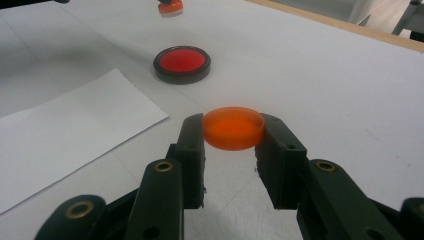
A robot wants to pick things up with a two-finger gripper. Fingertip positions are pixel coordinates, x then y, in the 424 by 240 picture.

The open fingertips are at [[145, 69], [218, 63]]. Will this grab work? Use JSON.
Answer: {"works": true}

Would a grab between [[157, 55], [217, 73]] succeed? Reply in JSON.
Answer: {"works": true}

